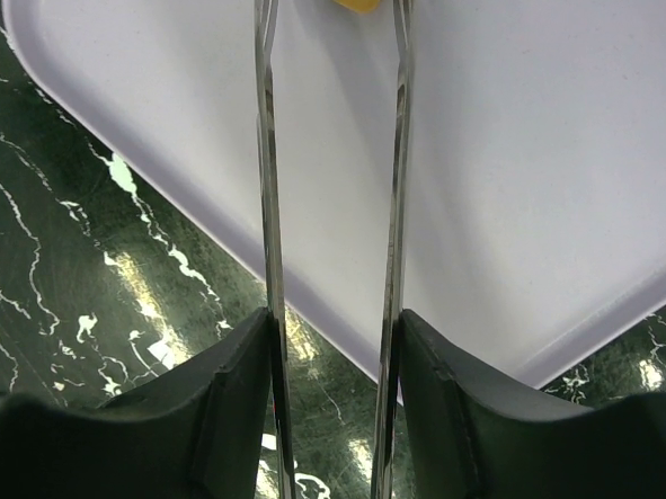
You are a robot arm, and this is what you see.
Along the viewing direction, how far away is the spot at <548, 268>?
[A] 31 centimetres [B] 21 centimetres [C] 65 centimetres [D] 45 centimetres
B
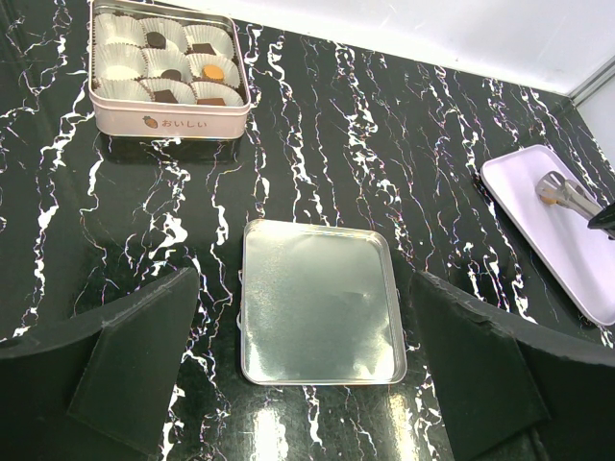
Along the viewing direction, how far away is the spot at <381, 245>?
[A] 49 centimetres [B] 30 centimetres [C] 82 centimetres
A
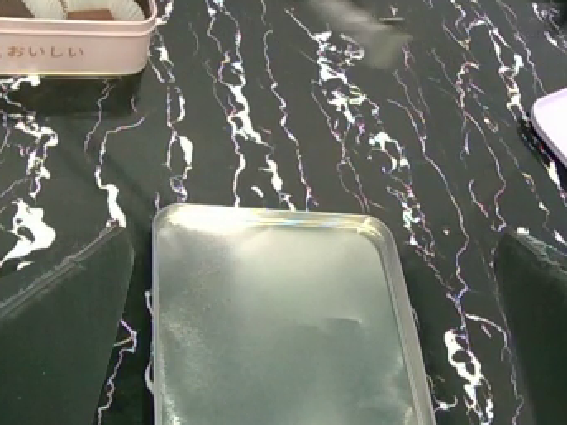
Along the viewing direction, how far away is the spot at <343, 154>?
[A] 55 centimetres [B] 113 centimetres
A
